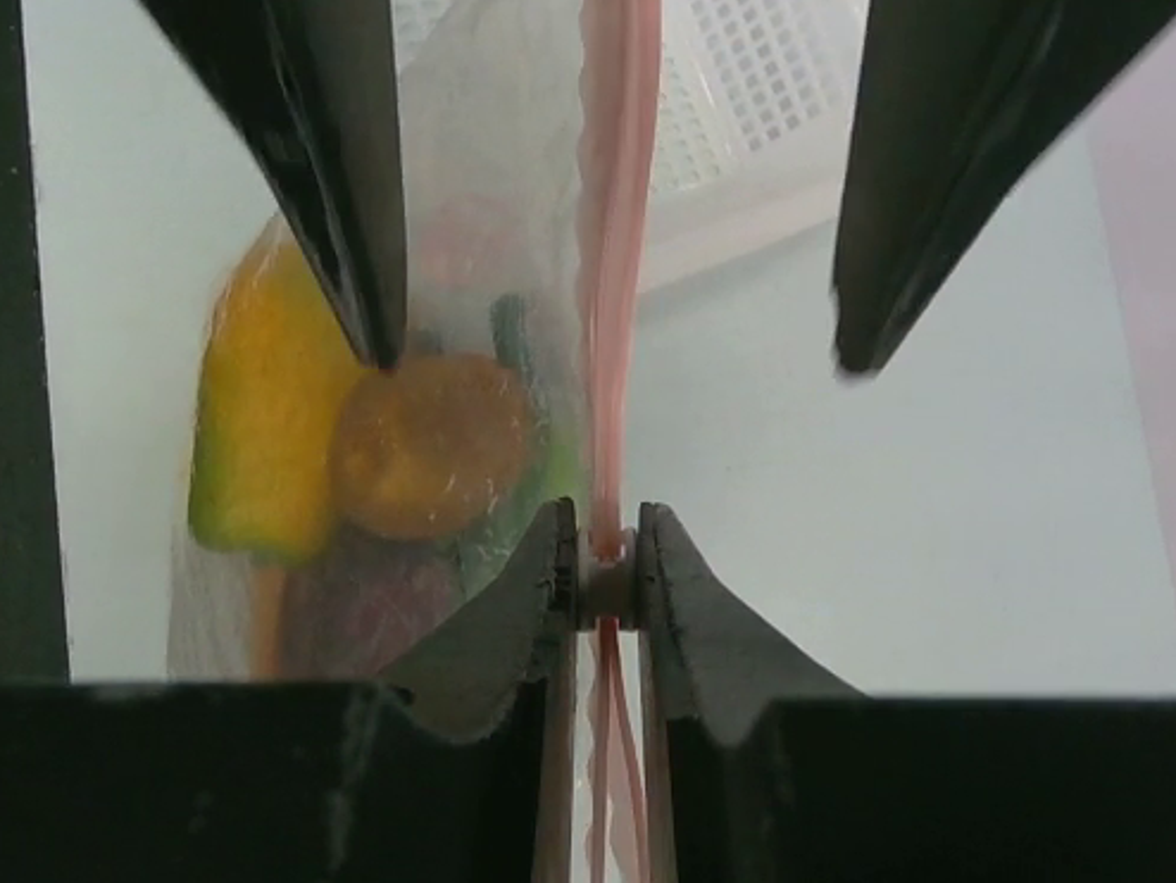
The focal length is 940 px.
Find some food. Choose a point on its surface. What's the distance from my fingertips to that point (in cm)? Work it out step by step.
Where the fingertips would meet: at (610, 518), depth ≈ 14.9 cm
Food: at (282, 370), depth ≈ 29.3 cm
Ahead = object depth - fingertip depth = 29.3 - 14.9 = 14.4 cm
Right of the fingertips ≈ -10.5 cm
Down from the fingertips ≈ -3.0 cm
Straight-line distance = √(ahead² + right² + down²) = √(14.4² + (-10.5)² + (-3.0)²) = 18.1 cm
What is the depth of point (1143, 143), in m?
0.662
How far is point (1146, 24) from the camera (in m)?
0.083
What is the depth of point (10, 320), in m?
0.371
